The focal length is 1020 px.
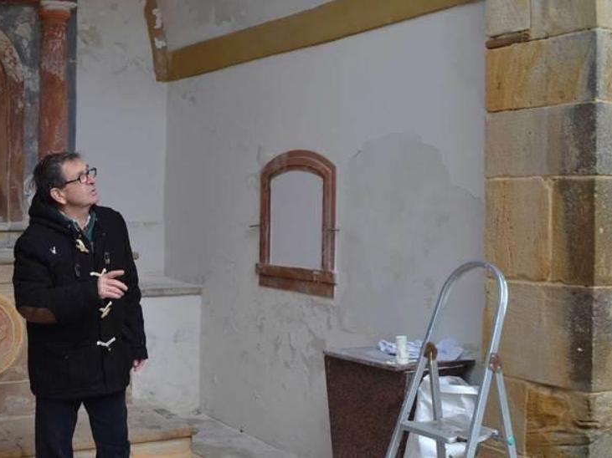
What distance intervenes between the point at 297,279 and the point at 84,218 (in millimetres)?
2215

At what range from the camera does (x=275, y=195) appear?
6.13 metres

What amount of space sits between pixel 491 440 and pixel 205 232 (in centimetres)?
319

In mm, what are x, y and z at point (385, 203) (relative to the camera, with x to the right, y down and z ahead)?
(401, -130, 5226)

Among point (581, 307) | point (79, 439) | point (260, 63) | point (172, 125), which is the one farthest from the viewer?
point (172, 125)

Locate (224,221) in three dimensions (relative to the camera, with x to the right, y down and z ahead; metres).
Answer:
(-0.53, -0.05, 6.69)

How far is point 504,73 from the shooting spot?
4.18m

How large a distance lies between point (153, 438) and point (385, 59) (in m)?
2.36

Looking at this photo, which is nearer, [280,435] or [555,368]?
[555,368]

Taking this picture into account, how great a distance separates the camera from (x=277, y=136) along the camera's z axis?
20.1 feet

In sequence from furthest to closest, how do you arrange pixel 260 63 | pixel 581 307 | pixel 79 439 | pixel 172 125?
1. pixel 172 125
2. pixel 260 63
3. pixel 79 439
4. pixel 581 307

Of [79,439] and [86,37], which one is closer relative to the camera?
[79,439]

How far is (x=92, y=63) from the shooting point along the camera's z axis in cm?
728

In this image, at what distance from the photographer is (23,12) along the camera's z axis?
7052mm

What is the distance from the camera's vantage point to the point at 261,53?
621 centimetres

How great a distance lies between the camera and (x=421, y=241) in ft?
16.3

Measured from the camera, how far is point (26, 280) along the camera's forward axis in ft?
12.1

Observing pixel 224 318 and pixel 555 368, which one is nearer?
pixel 555 368

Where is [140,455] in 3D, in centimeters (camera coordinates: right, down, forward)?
(-89, 122, 543)

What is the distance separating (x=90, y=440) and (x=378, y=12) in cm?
267

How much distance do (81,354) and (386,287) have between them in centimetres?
193

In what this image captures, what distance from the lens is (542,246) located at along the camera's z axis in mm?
3989

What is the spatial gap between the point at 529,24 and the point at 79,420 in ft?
10.8
